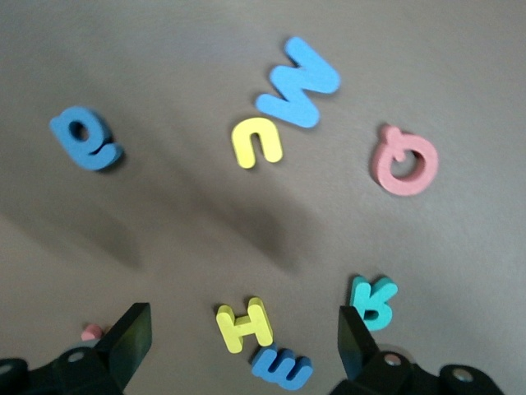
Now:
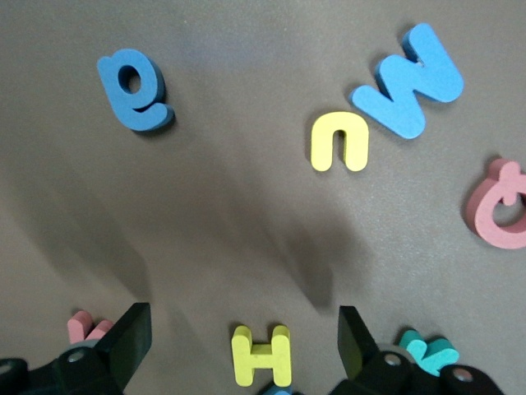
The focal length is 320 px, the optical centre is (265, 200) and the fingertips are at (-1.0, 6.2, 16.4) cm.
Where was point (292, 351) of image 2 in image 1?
[269, 315]
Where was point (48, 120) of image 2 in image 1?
[22, 177]
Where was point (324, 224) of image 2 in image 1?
[267, 207]
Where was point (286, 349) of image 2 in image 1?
[261, 315]
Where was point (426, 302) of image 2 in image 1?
[364, 251]
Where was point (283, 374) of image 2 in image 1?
[264, 336]
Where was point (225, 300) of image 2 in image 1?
[203, 287]
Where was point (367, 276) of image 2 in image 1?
[313, 242]
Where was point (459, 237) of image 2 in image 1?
[373, 194]
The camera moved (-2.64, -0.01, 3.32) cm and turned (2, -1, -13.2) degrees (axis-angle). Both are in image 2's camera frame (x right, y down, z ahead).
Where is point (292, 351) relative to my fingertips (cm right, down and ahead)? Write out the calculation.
In image 1: (269, 315)
Lens distortion: small
Without the rotation = (269, 315) rotated by (-2, 1, 13.2) degrees = (247, 326)
Parallax in x = 247 - 292 = -45 px
Pixels from centre = 247 - 265 = -18 px
Depth = (focal length * move right - pixels from centre * move ahead) / parallax = (320 * (-2.64) - (-18) * 3.32) / (-45) = (-844.8 - (-59.76)) / (-45) = -785.04 / (-45) = 17.4 cm
Right of the camera = (x - centre x) * depth / focal length = (292 - 265) * 17.4 / 320 = 1.5 cm
Down from the camera = (y - centre y) * depth / focal length = (351 - 200) * 17.4 / 320 = 8.2 cm
From the fingertips = (right, down, depth) - fingertips = (1.5, 8.2, 17.4) - (-1.0, 6.2, 16.4) = (2.5, 2.0, 1.0) cm
Is that point where the fingertips would close? no
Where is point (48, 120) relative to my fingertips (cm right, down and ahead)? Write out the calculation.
In image 1: (22, 177)
Lens distortion: small
Without the rotation = (22, 177) rotated by (-2, 1, 13.2) degrees = (42, 135)
Parallax in y = 135 - 120 = 15 px
Pixels from centre = 135 - 200 = -65 px
Depth = (focal length * move down - pixels from centre * move ahead) / parallax = (320 * (-0.01) - (-65) * 3.32) / 15 = (-3.2 - (-215.8)) / 15 = 212.6 / 15 = 14.2 cm
Right of the camera: about -9.8 cm
Down from the camera: about -3.6 cm
From the fingertips = (right, down, depth) - fingertips = (-9.8, -3.6, 14.2) - (-1.0, 6.2, 16.4) = (-8.8, -9.8, -2.2) cm
Is that point where the fingertips would close? no
